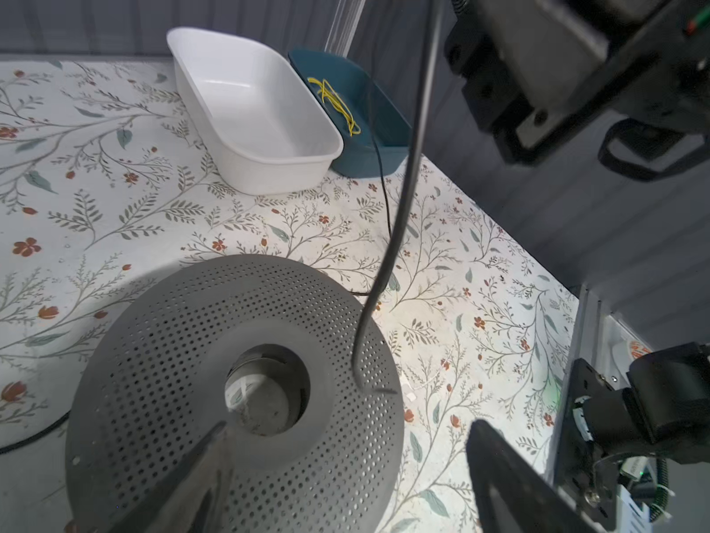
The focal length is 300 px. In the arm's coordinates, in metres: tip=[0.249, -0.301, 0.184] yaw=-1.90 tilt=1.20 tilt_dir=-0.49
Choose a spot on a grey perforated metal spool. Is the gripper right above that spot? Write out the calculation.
Grey perforated metal spool: at (315, 476)
Spot straight below the gripper: (278, 484)
Error right in the picture ≈ 0.022 m
Error up in the picture ≈ 0.004 m
Picture right, in the arm's axes = (cos(yaw), sin(yaw)) = (cos(-1.90), sin(-1.90)) = (-0.323, -0.946)
Picture up, in the arm's axes = (-sin(yaw), cos(yaw)) = (0.946, -0.323)
Move = error right * picture right + error up * picture up = 0.022 * (-0.323, -0.946) + 0.004 * (0.946, -0.323) = (-0.003, -0.022) m
Goal = tip + move = (0.249, -0.301) + (-0.003, -0.022) = (0.246, -0.323) m
Distance to move = sqrt((-0.003)^2 + (-0.022)^2) = 0.022 m
Lined up (within 0.02 m)? 0.022 >= 0.02, so no
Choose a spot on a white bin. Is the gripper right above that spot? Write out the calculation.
White bin: at (268, 132)
Spot straight below the gripper: (278, 484)
Error right in the picture ≈ -0.065 m
Error up in the picture ≈ 0.412 m
Picture right, in the arm's axes = (cos(yaw), sin(yaw)) = (cos(-1.90), sin(-1.90)) = (-0.323, -0.946)
Picture up, in the arm's axes = (-sin(yaw), cos(yaw)) = (0.946, -0.323)
Move = error right * picture right + error up * picture up = -0.065 * (-0.323, -0.946) + 0.412 * (0.946, -0.323) = (0.411, -0.072) m
Goal = tip + move = (0.249, -0.301) + (0.411, -0.072) = (0.660, -0.373) m
Distance to move = sqrt(0.411^2 + (-0.072)^2) = 0.417 m
Lined up (within 0.02 m)? 0.417 >= 0.02, so no
